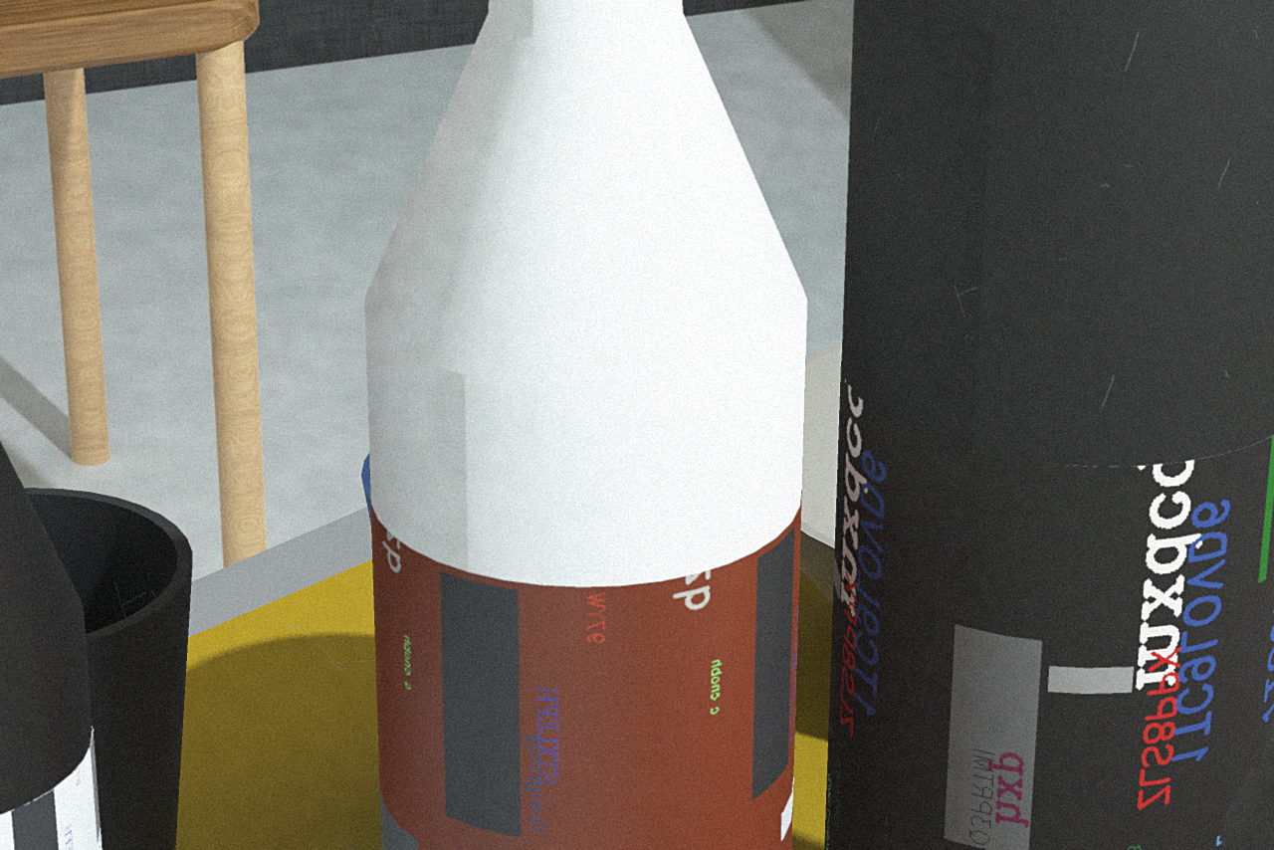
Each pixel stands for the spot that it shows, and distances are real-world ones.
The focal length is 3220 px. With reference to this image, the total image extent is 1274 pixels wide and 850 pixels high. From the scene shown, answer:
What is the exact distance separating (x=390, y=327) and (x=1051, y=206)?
11.4cm

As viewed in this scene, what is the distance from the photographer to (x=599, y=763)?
0.547 m

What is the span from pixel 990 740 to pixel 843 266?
7.088 feet

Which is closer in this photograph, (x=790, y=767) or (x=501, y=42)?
(x=501, y=42)

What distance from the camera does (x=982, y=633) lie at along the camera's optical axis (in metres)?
0.584

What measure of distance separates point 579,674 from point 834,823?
0.114 m

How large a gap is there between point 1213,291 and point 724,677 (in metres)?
0.108

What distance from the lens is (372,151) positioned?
3.000m

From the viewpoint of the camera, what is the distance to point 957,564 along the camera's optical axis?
22.89 inches

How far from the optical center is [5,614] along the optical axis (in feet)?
1.738

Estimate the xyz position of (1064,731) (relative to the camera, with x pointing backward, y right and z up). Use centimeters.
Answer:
(-58.8, 7.8, -5.6)

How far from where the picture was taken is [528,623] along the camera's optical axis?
1.763 feet

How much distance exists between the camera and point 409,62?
3.246m

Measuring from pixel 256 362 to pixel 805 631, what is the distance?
1.167 meters

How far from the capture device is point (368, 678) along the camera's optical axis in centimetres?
81.4

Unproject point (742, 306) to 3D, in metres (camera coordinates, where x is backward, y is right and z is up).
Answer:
(-0.529, 0.017, 0.020)

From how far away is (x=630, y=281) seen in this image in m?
0.519

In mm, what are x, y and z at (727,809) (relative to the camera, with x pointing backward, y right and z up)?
(-562, 16, -67)

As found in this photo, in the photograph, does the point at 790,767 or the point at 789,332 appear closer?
the point at 789,332

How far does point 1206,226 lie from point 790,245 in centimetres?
223.9
